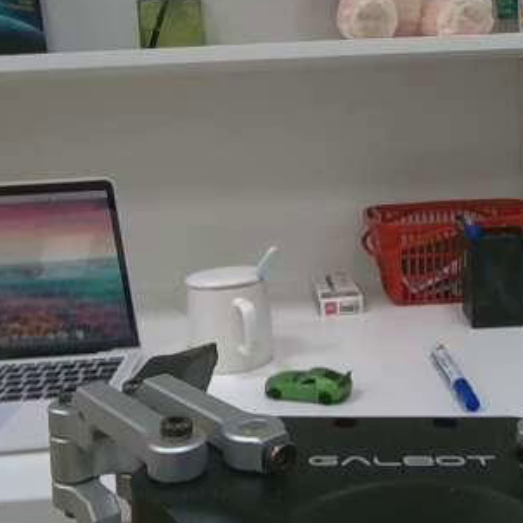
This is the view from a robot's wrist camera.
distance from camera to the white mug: 687mm
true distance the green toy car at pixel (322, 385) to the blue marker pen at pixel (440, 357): 134mm
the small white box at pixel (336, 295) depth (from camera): 893mm
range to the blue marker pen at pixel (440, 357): 679mm
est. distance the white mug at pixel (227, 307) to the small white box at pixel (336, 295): 234mm
